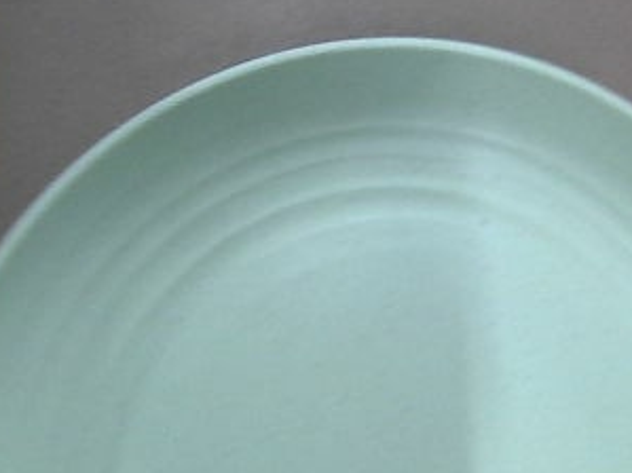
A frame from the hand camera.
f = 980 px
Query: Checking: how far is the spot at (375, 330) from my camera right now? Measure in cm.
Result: Approximately 25.7 centimeters
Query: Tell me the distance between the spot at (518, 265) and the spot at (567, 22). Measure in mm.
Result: Approximately 77 millimeters
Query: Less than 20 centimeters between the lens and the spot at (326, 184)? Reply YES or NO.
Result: NO
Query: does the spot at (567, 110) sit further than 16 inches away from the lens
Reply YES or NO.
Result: NO
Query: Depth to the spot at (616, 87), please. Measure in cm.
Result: Approximately 28.4 centimeters
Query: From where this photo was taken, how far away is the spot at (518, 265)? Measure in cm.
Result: Approximately 26.3 centimeters
